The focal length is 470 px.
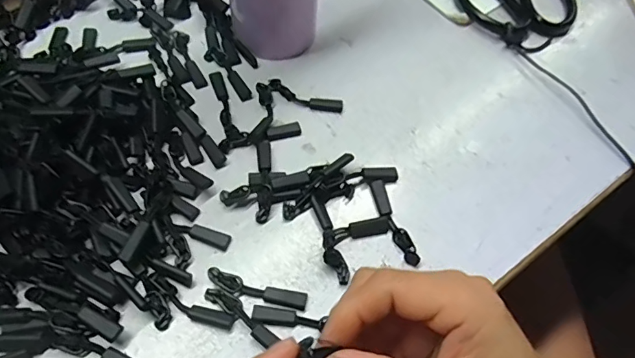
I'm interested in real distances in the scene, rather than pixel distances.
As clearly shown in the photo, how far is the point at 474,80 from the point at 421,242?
0.14 m

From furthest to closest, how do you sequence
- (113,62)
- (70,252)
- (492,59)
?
1. (492,59)
2. (113,62)
3. (70,252)

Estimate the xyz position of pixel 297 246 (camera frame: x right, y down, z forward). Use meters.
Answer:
(-0.012, 0.040, 0.282)

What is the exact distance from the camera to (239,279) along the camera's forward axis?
10.45 inches

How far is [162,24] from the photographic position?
361 millimetres

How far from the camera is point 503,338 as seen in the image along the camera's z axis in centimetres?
18.3

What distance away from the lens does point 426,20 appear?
0.39 m

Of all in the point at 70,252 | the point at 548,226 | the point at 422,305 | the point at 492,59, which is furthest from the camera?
the point at 492,59

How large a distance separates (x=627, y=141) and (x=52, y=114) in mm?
378

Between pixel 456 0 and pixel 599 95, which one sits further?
pixel 456 0

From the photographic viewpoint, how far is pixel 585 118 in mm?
338

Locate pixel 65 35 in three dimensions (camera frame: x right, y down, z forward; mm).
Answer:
(-189, -107, 356)

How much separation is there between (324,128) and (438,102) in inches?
3.48

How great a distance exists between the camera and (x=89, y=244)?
269 millimetres

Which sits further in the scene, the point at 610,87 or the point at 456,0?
the point at 456,0

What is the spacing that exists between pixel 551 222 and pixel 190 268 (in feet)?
0.73

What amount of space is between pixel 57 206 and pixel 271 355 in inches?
6.37

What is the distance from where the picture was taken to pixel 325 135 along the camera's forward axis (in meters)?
0.32

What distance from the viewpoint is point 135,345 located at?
0.812ft

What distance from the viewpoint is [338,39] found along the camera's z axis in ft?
1.22

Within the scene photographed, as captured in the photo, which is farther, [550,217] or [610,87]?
[610,87]

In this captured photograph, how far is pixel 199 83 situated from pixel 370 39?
0.14 m

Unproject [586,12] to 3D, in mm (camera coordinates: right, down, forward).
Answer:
(228, -141, 402)
